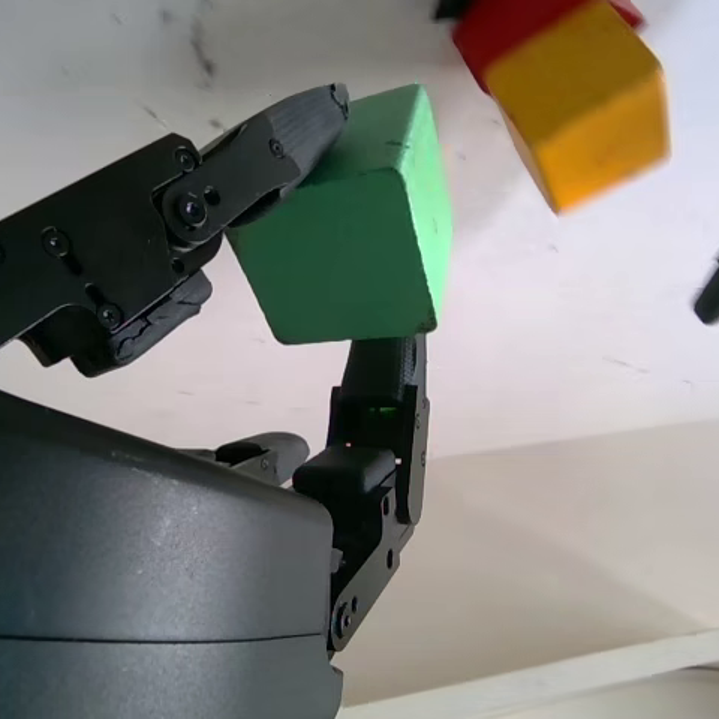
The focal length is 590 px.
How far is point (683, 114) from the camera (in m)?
0.320
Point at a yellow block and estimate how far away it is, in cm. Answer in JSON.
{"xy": [578, 93], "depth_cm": 20.3}
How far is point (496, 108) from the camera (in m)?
0.300
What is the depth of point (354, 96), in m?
0.289
